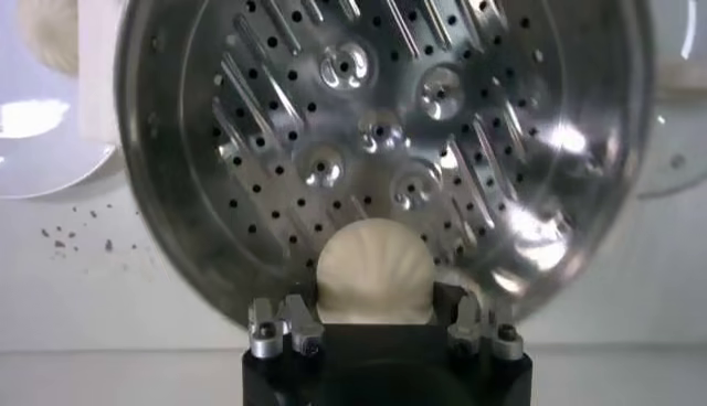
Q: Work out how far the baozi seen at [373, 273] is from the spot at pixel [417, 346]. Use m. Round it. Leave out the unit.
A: 0.07
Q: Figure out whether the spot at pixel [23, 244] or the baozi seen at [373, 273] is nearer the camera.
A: baozi seen at [373, 273]
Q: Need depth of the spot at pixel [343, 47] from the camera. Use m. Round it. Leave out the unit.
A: 0.24
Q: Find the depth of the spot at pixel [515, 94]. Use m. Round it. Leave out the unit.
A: 0.25
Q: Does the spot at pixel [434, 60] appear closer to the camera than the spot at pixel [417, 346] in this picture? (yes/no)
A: No
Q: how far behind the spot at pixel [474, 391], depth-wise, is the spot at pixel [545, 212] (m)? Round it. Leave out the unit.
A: 0.13
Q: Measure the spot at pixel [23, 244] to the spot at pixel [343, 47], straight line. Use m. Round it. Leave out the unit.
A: 0.43
